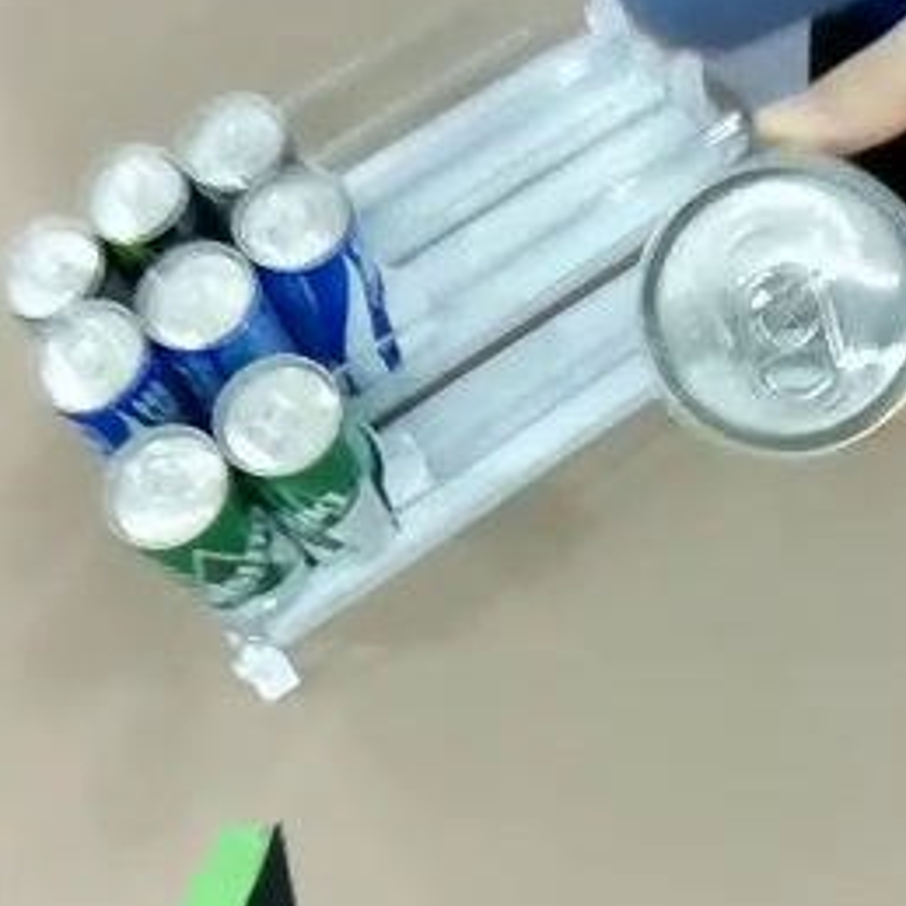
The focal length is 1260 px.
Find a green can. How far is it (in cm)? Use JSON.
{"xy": [288, 432], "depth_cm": 48.3}
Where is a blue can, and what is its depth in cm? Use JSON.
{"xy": [103, 379], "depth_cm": 49.2}
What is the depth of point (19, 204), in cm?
69.4
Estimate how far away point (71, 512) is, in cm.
62.6
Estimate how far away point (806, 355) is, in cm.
25.6
